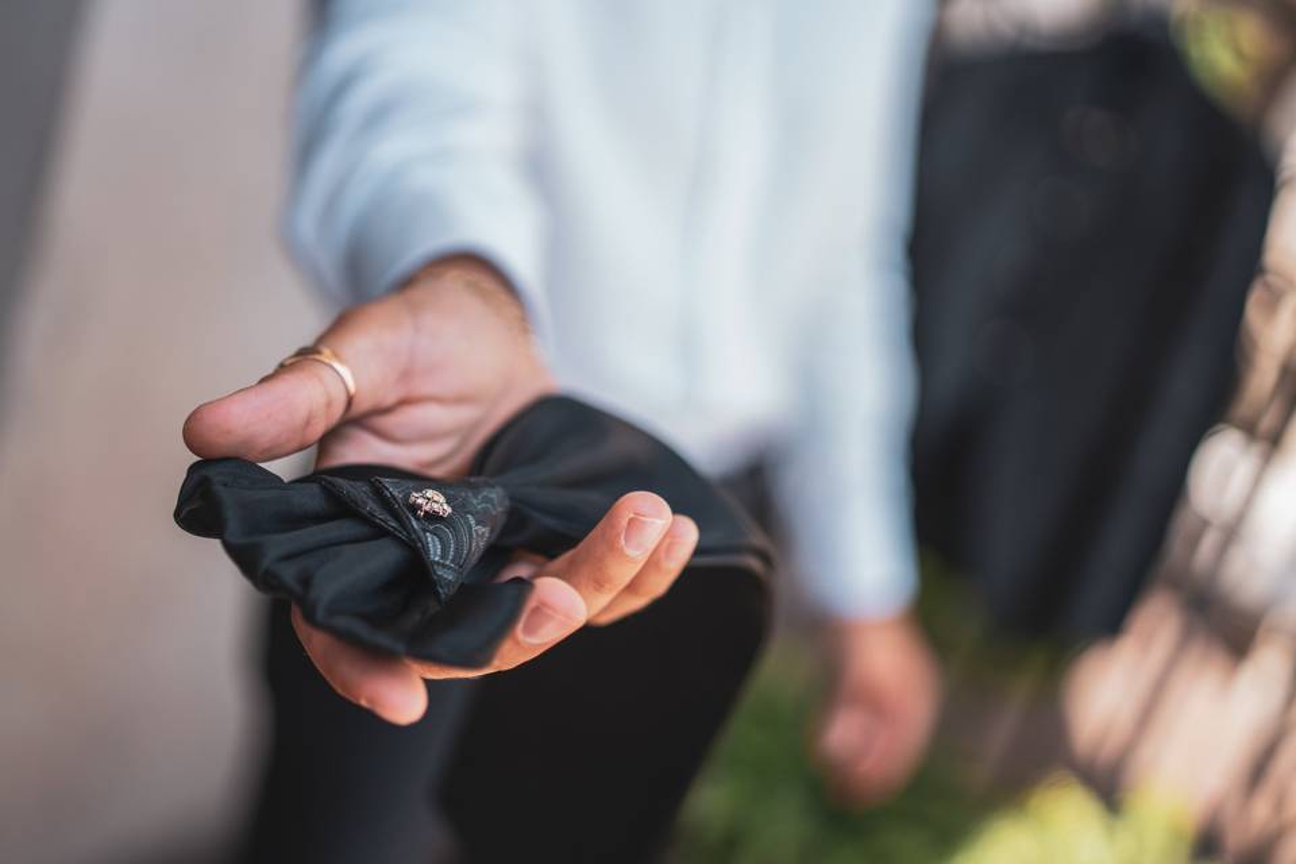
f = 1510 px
the gold band ring seen at x=327, y=361 measured length	23 mm
